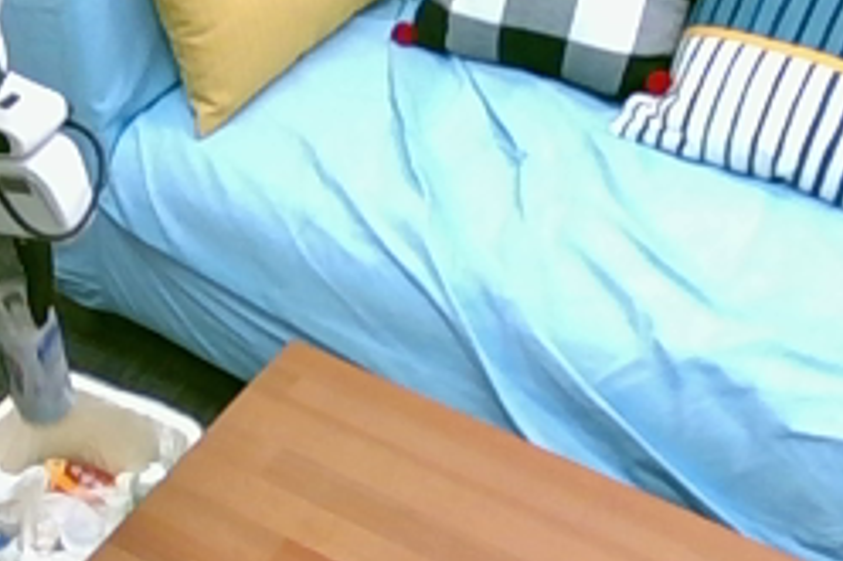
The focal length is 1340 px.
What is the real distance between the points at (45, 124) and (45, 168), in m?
0.03
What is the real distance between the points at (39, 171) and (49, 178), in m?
0.009
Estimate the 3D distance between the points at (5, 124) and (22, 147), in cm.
2.1
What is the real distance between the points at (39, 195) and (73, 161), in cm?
3.6
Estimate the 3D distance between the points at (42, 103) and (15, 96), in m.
0.02
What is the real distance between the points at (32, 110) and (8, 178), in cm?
5.9
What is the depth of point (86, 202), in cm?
102.8
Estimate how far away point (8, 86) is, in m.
1.00
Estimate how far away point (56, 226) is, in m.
1.02
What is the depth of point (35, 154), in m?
0.98
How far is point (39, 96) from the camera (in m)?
0.99
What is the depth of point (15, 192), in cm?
101.5
